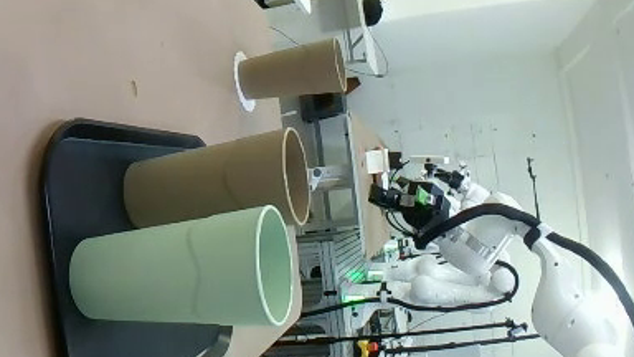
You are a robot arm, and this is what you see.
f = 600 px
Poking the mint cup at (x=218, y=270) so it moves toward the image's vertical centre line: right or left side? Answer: Left
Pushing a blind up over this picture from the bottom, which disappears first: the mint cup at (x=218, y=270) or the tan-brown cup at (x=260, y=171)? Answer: The mint cup
